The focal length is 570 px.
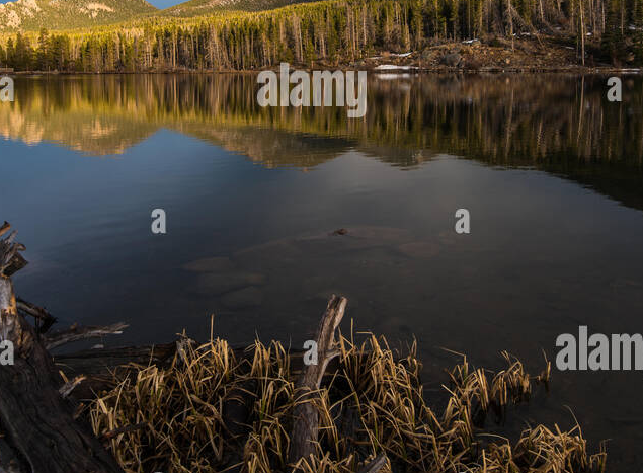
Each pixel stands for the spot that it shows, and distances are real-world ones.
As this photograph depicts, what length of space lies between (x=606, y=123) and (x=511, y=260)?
3068cm

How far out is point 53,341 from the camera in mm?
7539

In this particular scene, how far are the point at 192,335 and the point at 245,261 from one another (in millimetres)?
3868

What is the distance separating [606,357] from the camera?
9.50 metres

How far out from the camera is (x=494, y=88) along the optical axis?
77565 millimetres

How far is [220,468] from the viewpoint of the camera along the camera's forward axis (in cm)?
677

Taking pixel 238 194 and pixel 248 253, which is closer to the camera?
pixel 248 253

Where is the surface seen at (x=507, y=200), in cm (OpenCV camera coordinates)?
(635, -133, 1973)

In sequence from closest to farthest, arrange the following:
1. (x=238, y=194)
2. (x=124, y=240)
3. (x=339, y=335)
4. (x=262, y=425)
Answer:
(x=262, y=425), (x=339, y=335), (x=124, y=240), (x=238, y=194)

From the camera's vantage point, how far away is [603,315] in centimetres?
1100

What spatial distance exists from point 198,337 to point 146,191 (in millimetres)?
12683

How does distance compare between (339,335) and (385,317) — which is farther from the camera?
(385,317)

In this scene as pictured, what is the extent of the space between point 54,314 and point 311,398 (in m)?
6.65

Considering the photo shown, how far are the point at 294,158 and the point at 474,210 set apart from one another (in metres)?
12.1

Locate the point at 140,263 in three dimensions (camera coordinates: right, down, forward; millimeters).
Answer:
(-4334, 579, 13894)

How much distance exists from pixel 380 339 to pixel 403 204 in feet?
33.6

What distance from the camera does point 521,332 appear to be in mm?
10318

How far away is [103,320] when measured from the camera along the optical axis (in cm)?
1105

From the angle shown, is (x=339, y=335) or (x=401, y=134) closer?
(x=339, y=335)

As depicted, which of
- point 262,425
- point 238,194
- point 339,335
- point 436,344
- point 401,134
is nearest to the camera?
point 262,425

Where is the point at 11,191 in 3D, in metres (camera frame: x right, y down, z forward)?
(-11.89, -1.77, 21.76)

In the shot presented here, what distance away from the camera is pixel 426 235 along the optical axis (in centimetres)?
1592

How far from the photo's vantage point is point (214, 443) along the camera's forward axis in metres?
7.04
